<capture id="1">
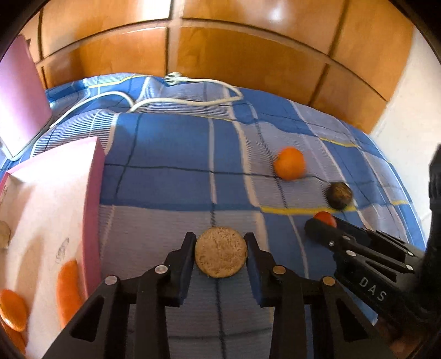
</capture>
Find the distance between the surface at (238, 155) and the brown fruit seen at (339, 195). 13.7 centimeters.
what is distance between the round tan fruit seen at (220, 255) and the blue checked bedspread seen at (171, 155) 12.7 centimeters.
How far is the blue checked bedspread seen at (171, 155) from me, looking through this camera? 18.0 centimeters.
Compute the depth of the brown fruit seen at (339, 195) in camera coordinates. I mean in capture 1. 16.8 centimeters.
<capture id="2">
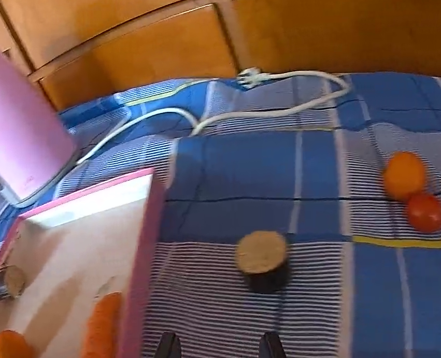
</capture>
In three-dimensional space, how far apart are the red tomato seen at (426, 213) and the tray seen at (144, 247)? 20.7 centimeters.
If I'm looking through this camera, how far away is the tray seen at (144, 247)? 22.6 centimeters.
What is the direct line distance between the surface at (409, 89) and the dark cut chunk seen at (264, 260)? 32.6 centimeters.
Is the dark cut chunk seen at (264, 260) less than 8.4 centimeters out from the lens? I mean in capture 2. No.
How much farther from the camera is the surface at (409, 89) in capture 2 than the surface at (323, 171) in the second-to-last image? 13.8 centimeters.
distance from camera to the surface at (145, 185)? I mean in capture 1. 15.5 centimeters.
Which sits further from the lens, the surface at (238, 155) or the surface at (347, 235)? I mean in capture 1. The surface at (238, 155).
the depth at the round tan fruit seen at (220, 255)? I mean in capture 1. 9.8 centimeters.
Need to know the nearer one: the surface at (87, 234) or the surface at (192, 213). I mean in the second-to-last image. The surface at (87, 234).
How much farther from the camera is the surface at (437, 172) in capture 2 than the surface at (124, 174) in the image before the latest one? 7.9 centimeters.
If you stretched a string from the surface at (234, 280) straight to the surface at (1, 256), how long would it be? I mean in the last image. 25.6 centimeters.
